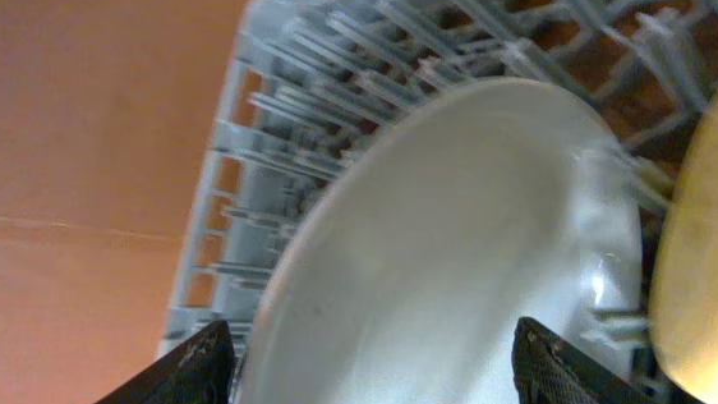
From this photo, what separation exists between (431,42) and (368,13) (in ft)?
0.315

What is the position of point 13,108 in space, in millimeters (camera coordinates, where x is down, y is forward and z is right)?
(-105, 474, -386)

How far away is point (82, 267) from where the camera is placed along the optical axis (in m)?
0.535

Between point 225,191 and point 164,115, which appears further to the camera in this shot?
point 164,115

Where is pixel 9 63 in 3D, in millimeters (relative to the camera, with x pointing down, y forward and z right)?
(-153, 467, -385)

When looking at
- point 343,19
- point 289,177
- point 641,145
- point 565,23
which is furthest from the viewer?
point 289,177

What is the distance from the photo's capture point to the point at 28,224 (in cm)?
49.6

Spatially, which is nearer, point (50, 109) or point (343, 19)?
point (343, 19)

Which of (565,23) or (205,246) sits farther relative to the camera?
(205,246)

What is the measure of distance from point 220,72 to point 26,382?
45.8 cm

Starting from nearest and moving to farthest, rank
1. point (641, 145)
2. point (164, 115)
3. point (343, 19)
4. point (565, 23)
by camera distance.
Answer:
point (641, 145) < point (565, 23) < point (343, 19) < point (164, 115)

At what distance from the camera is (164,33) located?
551 millimetres

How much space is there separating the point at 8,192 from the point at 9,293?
11.8 cm

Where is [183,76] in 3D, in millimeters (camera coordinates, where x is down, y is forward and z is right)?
(-172, 571, -239)

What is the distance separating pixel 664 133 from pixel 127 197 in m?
0.577

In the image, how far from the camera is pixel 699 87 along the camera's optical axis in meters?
0.190

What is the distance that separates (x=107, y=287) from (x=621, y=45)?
61.3 centimetres

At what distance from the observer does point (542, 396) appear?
0.080 metres

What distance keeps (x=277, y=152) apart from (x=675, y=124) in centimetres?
34.5

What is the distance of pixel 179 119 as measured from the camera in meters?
0.575

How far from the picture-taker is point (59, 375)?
0.534 meters

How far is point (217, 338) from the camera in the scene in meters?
0.088

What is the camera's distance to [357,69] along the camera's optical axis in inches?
15.83
